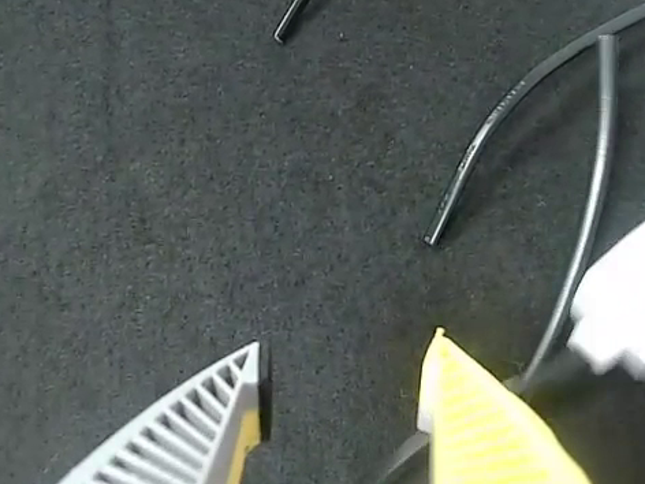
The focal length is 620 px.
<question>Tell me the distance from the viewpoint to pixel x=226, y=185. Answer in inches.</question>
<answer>8.2</answer>
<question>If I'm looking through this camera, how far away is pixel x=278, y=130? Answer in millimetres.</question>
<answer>214</answer>
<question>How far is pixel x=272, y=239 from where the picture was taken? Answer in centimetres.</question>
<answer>19.8</answer>
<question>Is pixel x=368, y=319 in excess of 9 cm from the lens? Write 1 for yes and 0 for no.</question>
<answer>1</answer>
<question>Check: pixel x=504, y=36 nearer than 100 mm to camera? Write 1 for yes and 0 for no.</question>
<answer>0</answer>
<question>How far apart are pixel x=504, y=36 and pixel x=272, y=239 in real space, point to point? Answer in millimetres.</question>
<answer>103</answer>
